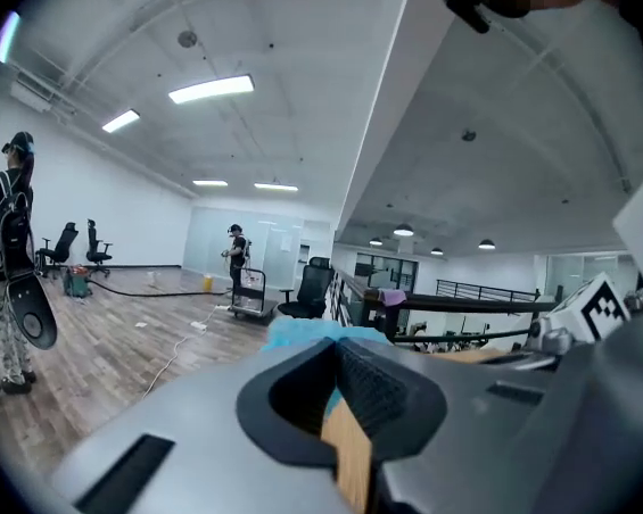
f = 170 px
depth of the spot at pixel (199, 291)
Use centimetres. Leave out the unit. 342.9
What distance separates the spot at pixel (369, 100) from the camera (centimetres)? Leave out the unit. 215.8
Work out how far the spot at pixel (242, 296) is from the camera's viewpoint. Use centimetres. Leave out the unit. 243.4
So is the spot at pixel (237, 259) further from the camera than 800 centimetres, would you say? No
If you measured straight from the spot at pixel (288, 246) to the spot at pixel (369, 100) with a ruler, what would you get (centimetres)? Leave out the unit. 441.9
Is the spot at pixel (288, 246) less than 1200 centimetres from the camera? Yes
